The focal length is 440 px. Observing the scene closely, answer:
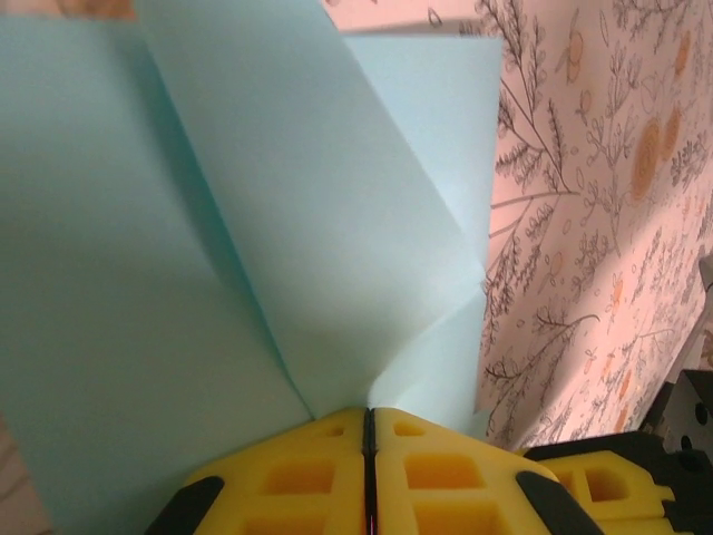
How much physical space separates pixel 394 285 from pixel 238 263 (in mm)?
34

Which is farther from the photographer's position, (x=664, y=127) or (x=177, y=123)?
(x=664, y=127)

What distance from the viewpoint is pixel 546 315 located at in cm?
15.9

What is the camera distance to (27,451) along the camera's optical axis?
5.1 centimetres

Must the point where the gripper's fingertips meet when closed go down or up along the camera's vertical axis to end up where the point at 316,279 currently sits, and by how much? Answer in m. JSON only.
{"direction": "up", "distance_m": 0.032}

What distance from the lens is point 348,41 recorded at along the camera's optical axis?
0.227 ft

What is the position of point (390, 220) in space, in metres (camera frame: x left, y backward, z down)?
(-0.006, -0.083, -0.009)

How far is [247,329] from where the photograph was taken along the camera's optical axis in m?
0.07

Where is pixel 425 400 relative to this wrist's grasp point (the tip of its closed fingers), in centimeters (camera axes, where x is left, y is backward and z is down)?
(-1.5, -1.7, -0.1)

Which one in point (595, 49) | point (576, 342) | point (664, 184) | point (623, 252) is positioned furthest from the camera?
point (664, 184)

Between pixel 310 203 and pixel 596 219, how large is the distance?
0.488 feet

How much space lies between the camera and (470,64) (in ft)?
0.31

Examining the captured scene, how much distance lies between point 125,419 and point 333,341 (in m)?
0.04

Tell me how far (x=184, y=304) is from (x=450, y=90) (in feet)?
0.22

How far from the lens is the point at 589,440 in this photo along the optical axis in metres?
0.13

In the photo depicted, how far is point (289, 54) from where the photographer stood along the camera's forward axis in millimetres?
61

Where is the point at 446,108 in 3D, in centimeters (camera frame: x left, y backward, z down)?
(-1.8, -9.1, -3.3)

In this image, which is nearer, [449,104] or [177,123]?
[177,123]

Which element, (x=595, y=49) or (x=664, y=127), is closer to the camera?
(x=595, y=49)

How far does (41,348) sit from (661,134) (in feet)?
0.86

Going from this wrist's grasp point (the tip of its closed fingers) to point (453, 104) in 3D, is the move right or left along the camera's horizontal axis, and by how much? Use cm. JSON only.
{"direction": "right", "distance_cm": 1.8}

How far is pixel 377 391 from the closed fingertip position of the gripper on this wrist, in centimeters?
0.8

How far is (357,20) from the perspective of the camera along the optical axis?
0.231 feet

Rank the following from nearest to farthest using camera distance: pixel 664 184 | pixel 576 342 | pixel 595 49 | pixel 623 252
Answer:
pixel 595 49, pixel 576 342, pixel 623 252, pixel 664 184

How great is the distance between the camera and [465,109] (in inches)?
3.75

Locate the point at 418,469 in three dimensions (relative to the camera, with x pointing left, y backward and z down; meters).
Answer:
(-0.009, -0.070, 0.033)

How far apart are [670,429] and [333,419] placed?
130 mm
